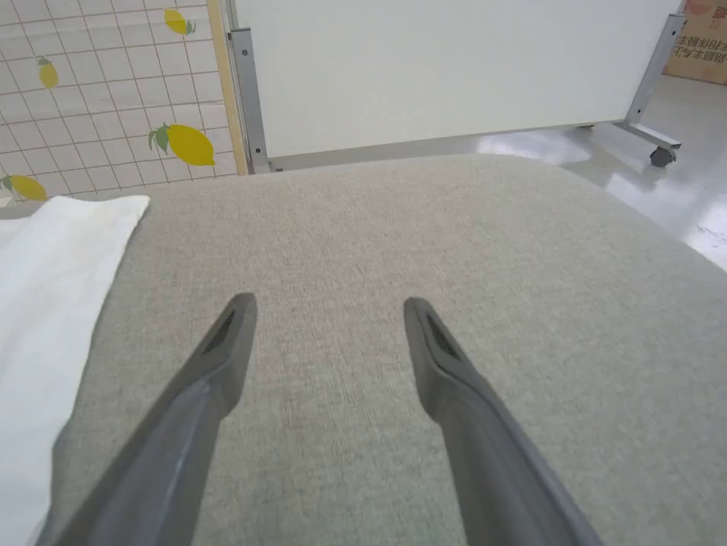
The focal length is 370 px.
<question>Is point (618, 403) nearer to the camera than point (659, 160), or the other way round? Return JSON.</question>
<answer>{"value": "point (618, 403)"}</answer>
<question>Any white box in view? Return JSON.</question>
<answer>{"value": false}</answer>
<question>Please report the distance between the lens and the white panel located at (438, 68). In cm, please. Roughly is fine. Return JSON.</question>
<answer>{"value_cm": 94}</answer>
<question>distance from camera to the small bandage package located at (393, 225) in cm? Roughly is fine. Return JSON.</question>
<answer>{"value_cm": null}</answer>
